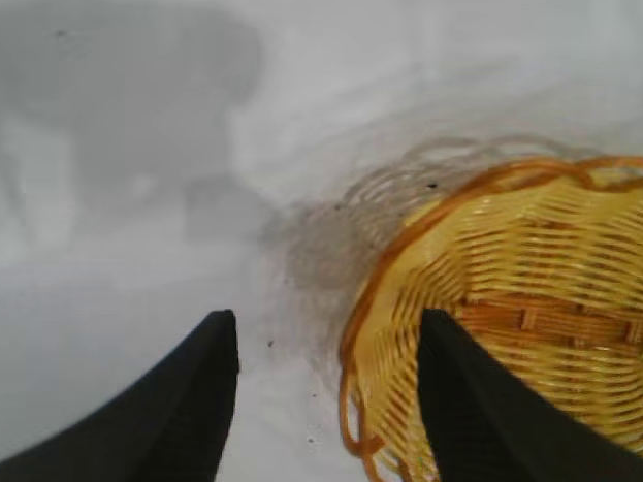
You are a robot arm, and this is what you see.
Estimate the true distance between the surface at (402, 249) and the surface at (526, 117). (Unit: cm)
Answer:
6.2 centimeters
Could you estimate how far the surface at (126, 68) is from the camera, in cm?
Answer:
15.7 centimeters
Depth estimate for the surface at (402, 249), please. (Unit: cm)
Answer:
17.8 centimeters
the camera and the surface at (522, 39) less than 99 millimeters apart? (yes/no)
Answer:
no
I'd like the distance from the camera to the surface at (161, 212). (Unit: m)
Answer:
0.167 meters
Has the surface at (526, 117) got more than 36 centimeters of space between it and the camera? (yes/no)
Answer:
no
